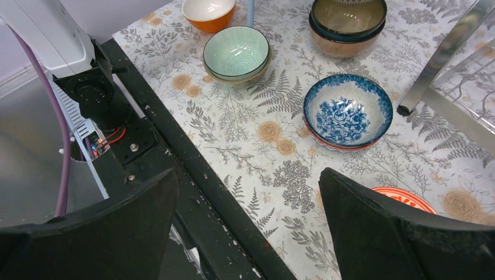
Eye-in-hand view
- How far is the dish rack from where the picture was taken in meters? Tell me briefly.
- The depth is 0.427 m.
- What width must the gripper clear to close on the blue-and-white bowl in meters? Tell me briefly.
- I'd estimate 0.119 m.
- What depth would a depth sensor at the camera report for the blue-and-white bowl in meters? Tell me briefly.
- About 0.397 m.
